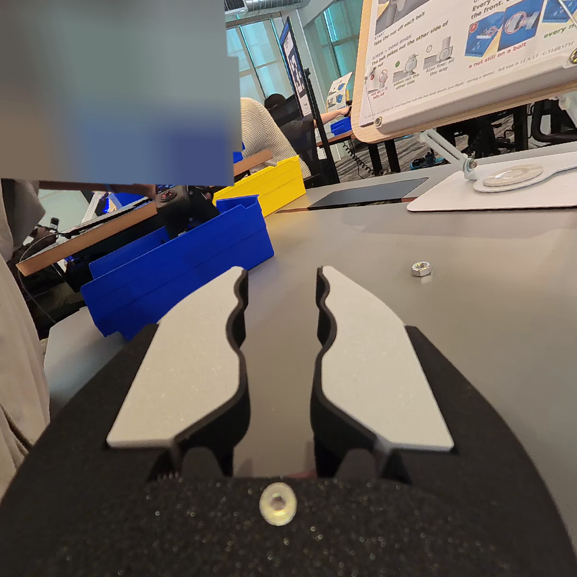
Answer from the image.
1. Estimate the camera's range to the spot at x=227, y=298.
The spot at x=227, y=298 sits 4.1 in from the camera.
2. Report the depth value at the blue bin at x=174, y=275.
From where the picture was taken, the blue bin at x=174, y=275 is about 17.2 in away.
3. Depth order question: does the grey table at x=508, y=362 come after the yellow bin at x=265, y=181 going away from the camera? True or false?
false
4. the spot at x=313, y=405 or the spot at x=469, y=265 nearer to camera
In the comparison between the spot at x=313, y=405 and the spot at x=469, y=265, the closer to the camera is the spot at x=313, y=405.
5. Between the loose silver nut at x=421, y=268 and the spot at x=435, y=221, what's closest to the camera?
When the loose silver nut at x=421, y=268 and the spot at x=435, y=221 are compared by distance to the camera, the closer is the loose silver nut at x=421, y=268.
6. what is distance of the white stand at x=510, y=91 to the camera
Relative to the camera, the white stand at x=510, y=91 sits at a depth of 10.9 in.
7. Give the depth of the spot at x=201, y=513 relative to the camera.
The image puts the spot at x=201, y=513 at a depth of 1.9 in.
